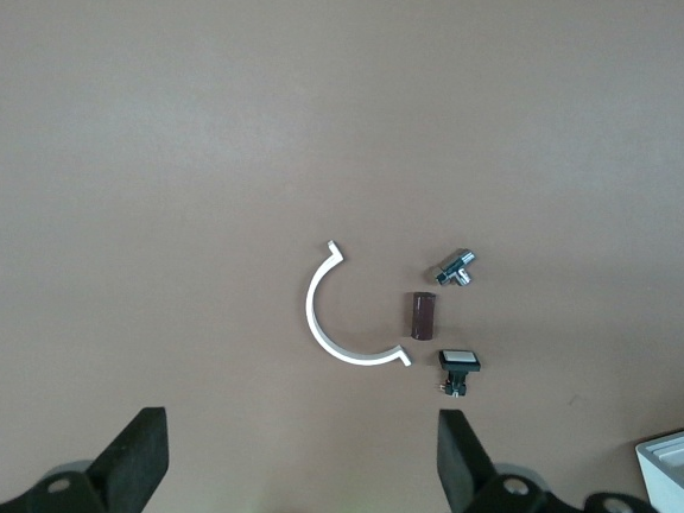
What is the true 3D distance from the spot at pixel (x=366, y=261) to the spot at pixel (x=556, y=409)?
[A] 6.4 inches [B] 13.6 inches [C] 3.0 inches
Answer: [B]
How far into the scene is the spot at pixel (x=158, y=17), counting from the camera?
[A] 12.9 inches [B] 23.0 inches
Answer: [B]
In this picture, how far from the camera is the spot at pixel (x=556, y=409)?
[A] 46.2 inches [B] 25.9 inches
Answer: [B]
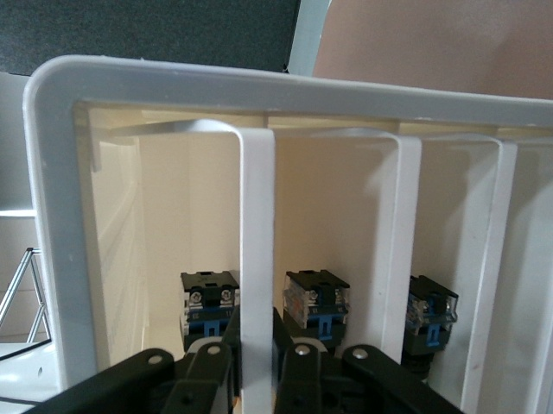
What is the true 3D distance from the spot at pixel (x=298, y=169) to the spot at pixel (x=124, y=285)?
[A] 11.2 inches [B] 2.7 inches [C] 5.5 inches
Answer: [C]
How far into the scene is the spot at pixel (x=387, y=49), counting from the camera?
[A] 15.7 inches [B] 26.5 inches [C] 75.0 inches [D] 44.5 inches
Answer: [A]
In this picture, how far from the camera is the spot at pixel (x=285, y=113)?
[A] 4.9 inches [B] 8.4 inches [C] 14.5 inches
Answer: [A]
